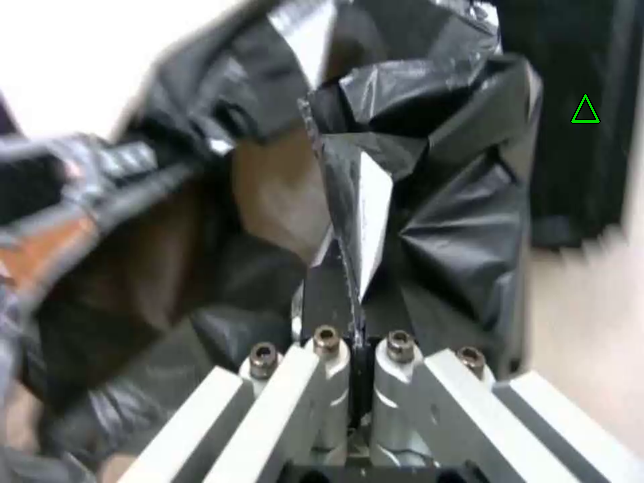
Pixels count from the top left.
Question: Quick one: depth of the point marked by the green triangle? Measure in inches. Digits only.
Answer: 12.7

